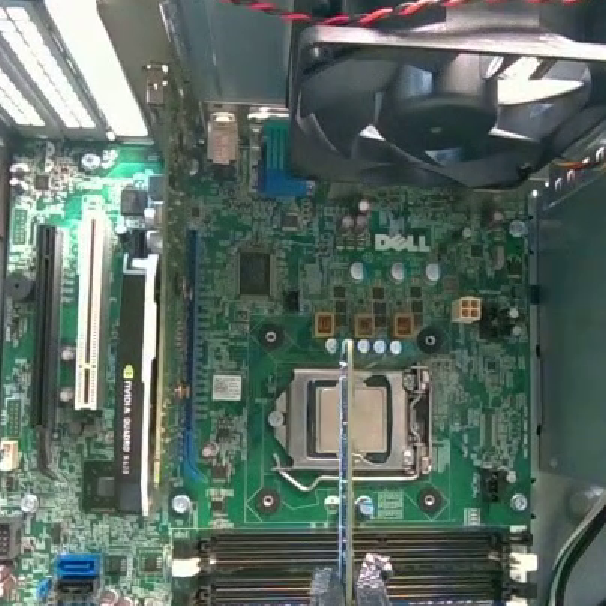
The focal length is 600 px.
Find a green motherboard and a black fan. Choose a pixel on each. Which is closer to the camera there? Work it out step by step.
Green motherboard: at (213, 260), depth ≈ 27.6 cm
Black fan: at (467, 98), depth ≈ 17.2 cm
Depths: 17.2 < 27.6
Closer: black fan
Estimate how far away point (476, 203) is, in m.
0.289
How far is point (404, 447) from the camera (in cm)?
27.5
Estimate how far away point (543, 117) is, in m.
0.203
